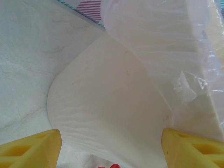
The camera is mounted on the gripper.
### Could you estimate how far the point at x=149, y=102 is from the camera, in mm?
Around 95 mm

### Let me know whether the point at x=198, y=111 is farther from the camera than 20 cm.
No

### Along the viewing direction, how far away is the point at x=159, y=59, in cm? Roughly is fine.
Around 8 cm

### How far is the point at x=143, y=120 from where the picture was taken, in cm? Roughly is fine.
Around 10 cm

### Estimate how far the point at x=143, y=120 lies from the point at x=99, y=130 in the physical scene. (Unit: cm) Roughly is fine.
Around 6 cm

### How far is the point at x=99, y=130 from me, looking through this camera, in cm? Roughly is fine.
Around 14 cm

